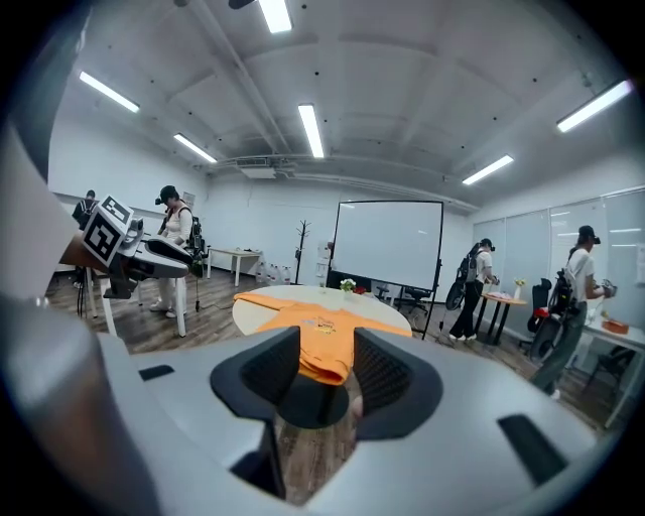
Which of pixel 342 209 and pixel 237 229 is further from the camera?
pixel 237 229

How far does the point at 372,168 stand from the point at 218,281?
4.690 meters

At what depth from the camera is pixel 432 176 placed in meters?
3.258

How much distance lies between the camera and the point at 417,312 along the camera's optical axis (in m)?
2.874

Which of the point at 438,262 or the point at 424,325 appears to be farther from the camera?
the point at 424,325

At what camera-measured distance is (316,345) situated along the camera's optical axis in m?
0.489

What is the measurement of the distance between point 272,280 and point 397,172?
4.224 meters

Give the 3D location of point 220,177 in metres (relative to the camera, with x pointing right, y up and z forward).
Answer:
(-3.712, 2.648, 4.251)

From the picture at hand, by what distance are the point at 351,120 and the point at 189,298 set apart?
173.82 inches

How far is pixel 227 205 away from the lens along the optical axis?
4.158 m

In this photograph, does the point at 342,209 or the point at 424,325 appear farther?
the point at 424,325

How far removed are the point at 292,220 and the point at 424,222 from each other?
323.8cm

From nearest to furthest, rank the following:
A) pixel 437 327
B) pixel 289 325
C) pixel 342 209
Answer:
pixel 289 325, pixel 342 209, pixel 437 327

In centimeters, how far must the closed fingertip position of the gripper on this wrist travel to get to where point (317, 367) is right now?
38.8

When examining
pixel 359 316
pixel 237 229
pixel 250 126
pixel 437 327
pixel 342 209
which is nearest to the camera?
pixel 359 316

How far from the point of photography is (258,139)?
117.36 inches

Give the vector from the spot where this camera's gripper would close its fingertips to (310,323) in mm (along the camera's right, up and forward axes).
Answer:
(-70, -255, 540)

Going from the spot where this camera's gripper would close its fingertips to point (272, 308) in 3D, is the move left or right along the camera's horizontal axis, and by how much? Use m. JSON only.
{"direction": "left", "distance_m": 0.287}

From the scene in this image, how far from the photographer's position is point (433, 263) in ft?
4.255

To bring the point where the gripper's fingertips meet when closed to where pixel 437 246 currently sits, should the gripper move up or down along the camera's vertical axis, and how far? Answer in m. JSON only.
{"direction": "up", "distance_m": 0.133}

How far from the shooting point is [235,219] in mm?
4101

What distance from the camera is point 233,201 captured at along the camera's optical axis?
13.594 ft

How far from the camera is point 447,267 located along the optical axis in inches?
135.68

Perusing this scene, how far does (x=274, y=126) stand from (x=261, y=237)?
2.729 meters

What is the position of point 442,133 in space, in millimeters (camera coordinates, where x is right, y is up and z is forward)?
(2306, 2435, 2104)

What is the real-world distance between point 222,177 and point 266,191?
6.608ft

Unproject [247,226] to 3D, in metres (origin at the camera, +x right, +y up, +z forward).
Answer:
(-2.328, 0.822, 4.045)
